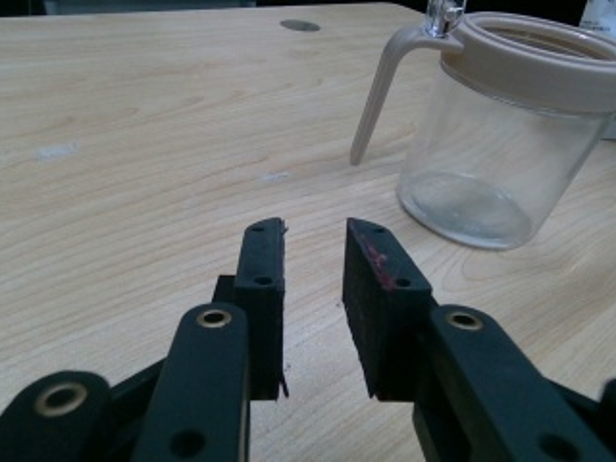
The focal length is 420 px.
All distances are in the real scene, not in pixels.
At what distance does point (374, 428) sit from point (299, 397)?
26mm

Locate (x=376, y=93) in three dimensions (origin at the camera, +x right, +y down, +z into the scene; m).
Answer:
(0.032, -0.065, 0.201)

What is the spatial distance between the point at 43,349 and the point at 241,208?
11.0cm

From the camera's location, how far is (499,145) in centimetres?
18.9

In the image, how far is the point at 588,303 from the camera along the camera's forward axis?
20.3cm

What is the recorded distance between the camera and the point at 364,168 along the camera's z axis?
26.7 centimetres

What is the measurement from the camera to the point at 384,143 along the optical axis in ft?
0.976

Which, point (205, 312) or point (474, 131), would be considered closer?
point (205, 312)

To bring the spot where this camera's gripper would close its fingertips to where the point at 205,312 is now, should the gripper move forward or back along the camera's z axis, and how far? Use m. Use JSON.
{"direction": "back", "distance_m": 0.042}

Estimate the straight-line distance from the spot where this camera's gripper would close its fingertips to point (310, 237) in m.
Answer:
0.093

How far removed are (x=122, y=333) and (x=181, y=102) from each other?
20.3 centimetres

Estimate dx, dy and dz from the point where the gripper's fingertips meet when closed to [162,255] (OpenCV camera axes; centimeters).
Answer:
(-6.5, 0.3, 6.8)

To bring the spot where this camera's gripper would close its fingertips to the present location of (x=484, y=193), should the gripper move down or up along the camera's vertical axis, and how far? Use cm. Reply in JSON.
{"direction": "up", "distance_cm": 2.5}

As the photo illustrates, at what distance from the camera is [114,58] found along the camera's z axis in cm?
34.4

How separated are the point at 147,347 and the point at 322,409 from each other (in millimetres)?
65

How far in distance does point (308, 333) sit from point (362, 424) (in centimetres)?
3.8

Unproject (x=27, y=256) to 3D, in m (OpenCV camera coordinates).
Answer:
(-0.119, 0.011, 0.168)

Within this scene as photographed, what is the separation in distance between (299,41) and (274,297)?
437mm

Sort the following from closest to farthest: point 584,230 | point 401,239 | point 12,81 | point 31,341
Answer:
point 31,341, point 401,239, point 584,230, point 12,81

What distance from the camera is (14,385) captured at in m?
0.127

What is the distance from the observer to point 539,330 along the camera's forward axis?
185mm

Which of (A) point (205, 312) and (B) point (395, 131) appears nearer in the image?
(A) point (205, 312)

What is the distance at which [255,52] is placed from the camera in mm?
406

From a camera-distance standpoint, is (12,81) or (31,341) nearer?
(31,341)

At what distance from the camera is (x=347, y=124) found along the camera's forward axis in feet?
1.025

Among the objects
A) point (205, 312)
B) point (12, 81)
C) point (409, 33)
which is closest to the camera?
point (205, 312)

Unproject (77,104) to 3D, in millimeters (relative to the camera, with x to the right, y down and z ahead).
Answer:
(-159, -87, 275)
